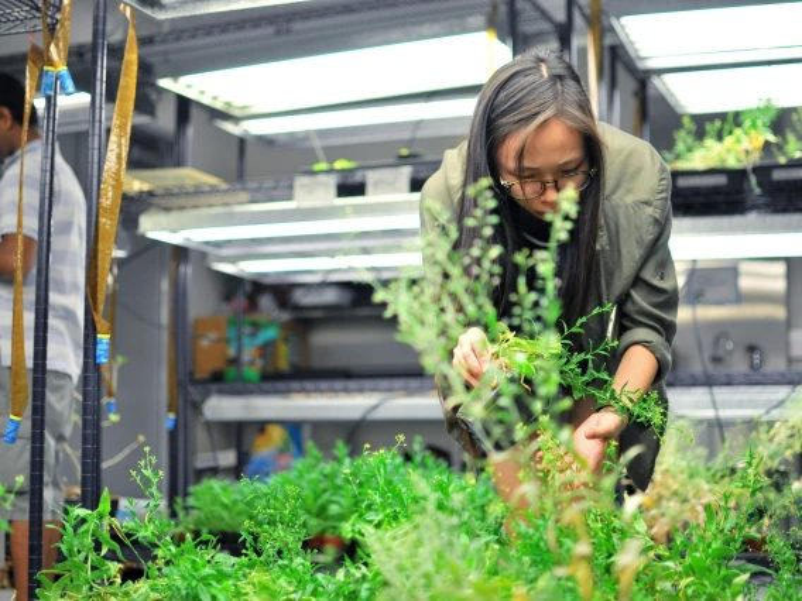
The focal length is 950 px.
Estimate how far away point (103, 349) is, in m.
1.609
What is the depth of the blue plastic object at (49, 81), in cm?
171.1
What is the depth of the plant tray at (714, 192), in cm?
264.8
